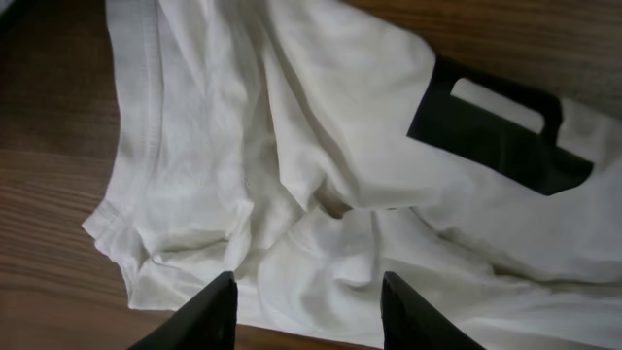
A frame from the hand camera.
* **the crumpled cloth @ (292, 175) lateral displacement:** 1 centimetre to the left
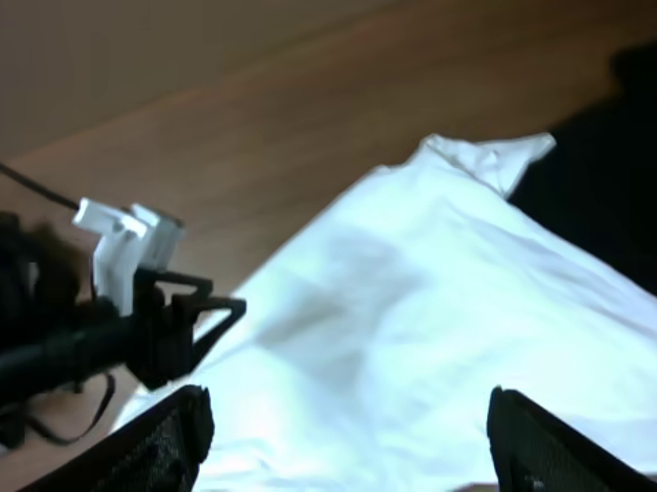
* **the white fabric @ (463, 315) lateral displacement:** 11 centimetres to the right
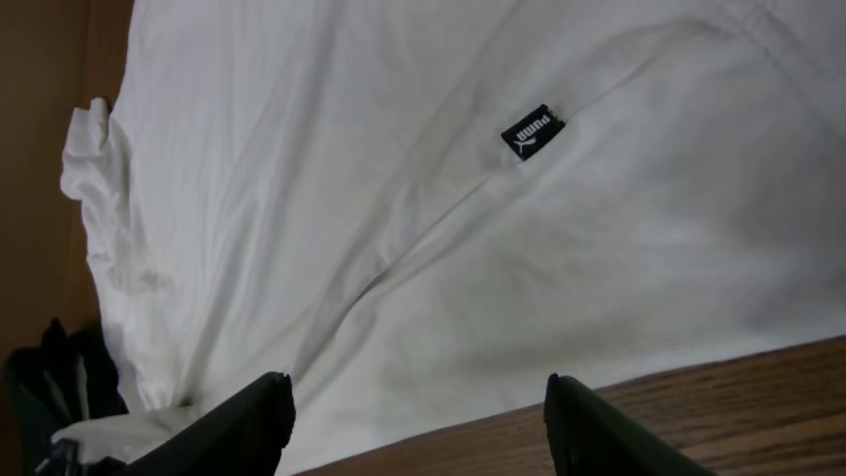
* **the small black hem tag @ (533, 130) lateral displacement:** 4 centimetres to the right
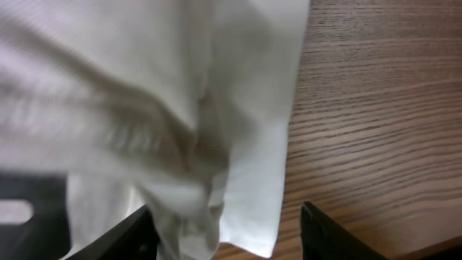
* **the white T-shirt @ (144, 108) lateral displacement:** 5 centimetres to the left
